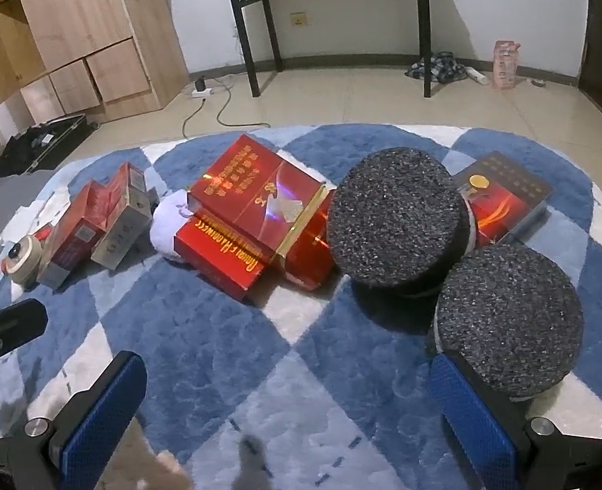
> Depth to the spot at pixel (70, 53), please.
Approx. 147.9 cm
> The red book seen at (507, 197): less than 11 cm from camera? True or false?
False
> Of the red boxes seen at (251, 217) and the spot at pixel (390, 75), which lies nearer to the camera?
The red boxes seen at (251, 217)
> For this image, determine the depth of the spot at pixel (221, 56).
Approx. 189.4 cm
> Which would the camera see as farther away: the spot at pixel (478, 437) or the spot at pixel (267, 36)?
The spot at pixel (267, 36)
> Tell me the distance from the viewpoint to the spot at pixel (431, 287).
Approx. 15.9 cm
